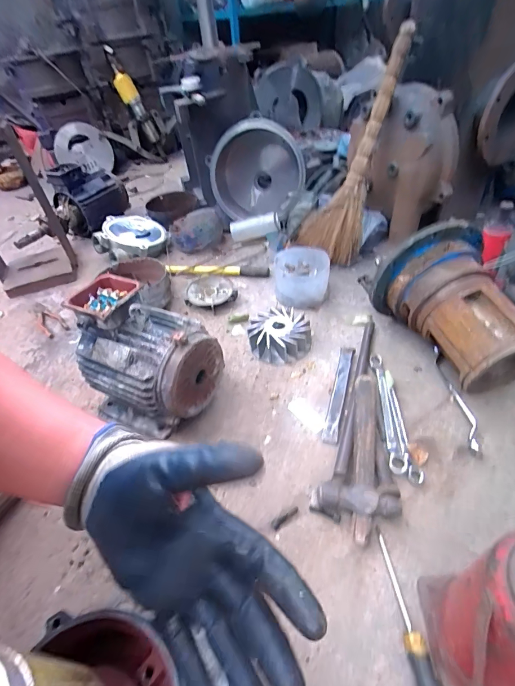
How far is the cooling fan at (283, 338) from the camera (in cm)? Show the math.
Endpoints: (247, 334), (311, 334)
Actual span ≈ 14.9 cm
Span in the image = 311 - 247 = 64 px
Focal length ≈ 360 px
Distance = focal length · actual span / span in the image = 360 · 14.9 / 64 = 83.8 cm
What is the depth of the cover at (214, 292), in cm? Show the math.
Endpoints: (185, 290), (236, 294)
Actual span ≈ 14.3 cm
Span in the image = √((236 - 185)² + (294 - 290)²) = 51 px
Distance = focal length · actual span / span in the image = 360 · 14.3 / 51 = 100.9 cm
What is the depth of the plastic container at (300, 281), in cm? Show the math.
Endpoints: (301, 246), (302, 309)
Actual span ≈ 17.0 cm
Span in the image = √((302 - 301)² + (309 - 246)²) = 63 px
Distance = focal length · actual span / span in the image = 360 · 17.0 / 63 = 97.1 cm
